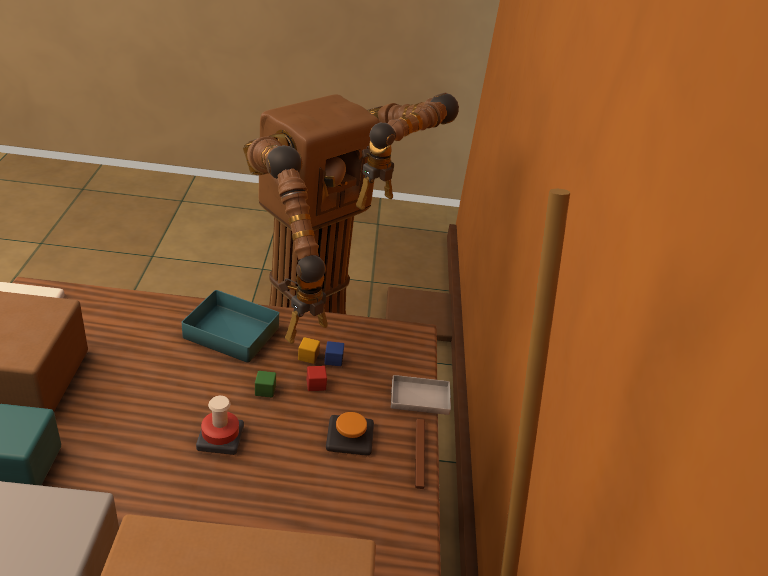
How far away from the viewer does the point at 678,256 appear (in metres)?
1.120

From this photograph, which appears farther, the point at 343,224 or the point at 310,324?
the point at 343,224

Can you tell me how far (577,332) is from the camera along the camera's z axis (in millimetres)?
1591

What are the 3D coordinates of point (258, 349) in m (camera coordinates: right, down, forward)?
(-0.356, 0.175, 2.089)

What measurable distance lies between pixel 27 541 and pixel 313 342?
89.4 cm

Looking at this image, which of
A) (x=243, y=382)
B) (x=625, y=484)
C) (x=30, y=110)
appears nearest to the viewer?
(x=625, y=484)

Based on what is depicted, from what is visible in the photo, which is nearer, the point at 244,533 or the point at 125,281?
the point at 244,533

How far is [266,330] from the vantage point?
2101 mm

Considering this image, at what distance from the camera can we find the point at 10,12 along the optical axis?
3.904m

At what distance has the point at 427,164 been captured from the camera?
432.2 centimetres

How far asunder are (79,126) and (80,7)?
27.40 inches

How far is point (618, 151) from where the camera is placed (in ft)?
4.783

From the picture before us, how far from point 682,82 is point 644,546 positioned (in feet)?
2.397

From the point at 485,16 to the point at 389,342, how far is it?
230.1 centimetres

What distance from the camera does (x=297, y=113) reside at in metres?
2.340

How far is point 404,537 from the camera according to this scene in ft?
5.462

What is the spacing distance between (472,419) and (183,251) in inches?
69.89

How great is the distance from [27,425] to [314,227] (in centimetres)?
110.1

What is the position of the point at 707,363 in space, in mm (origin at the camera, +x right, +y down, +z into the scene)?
(435, 101, 989)

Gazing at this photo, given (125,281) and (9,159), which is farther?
(9,159)

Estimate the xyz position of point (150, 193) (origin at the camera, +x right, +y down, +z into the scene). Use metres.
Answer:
(-1.311, -0.530, 4.133)

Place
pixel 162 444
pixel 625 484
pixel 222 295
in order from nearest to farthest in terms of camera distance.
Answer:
pixel 625 484 → pixel 162 444 → pixel 222 295

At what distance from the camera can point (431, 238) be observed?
408.0 cm
